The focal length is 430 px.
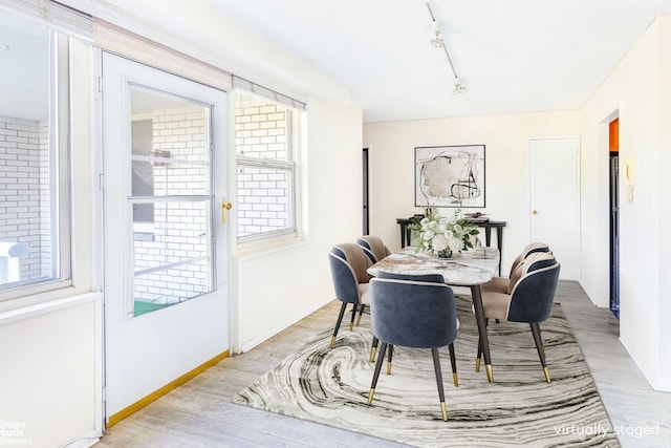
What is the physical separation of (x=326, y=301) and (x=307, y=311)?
0.48m

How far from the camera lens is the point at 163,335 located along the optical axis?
108 inches

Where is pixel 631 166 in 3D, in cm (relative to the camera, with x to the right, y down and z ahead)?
(223, -43, 326)

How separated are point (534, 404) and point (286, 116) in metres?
3.23

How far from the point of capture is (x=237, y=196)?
353 centimetres

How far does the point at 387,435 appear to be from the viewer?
2254 mm

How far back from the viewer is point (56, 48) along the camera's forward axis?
211 centimetres

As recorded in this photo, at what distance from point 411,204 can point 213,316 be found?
4.27 metres

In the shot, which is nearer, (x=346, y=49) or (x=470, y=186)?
(x=346, y=49)

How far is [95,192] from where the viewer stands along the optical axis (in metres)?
2.29

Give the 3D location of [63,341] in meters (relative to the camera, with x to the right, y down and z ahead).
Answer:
(-1.32, 0.57, 2.10)

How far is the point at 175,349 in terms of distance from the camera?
2.85 m

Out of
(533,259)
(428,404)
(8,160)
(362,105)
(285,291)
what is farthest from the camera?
(362,105)

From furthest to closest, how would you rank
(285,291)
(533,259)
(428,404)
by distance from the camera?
(285,291), (533,259), (428,404)

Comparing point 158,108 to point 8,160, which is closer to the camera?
point 8,160

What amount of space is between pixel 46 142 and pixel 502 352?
131 inches

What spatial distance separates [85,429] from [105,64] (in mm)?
1908

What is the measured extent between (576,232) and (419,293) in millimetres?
4682

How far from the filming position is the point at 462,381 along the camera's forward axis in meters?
2.87

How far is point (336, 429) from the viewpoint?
7.64ft

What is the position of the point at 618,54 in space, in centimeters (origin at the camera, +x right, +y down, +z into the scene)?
(234, -141, 358)

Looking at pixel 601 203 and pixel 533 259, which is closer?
pixel 533 259

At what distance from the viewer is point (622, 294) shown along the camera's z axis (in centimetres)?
357
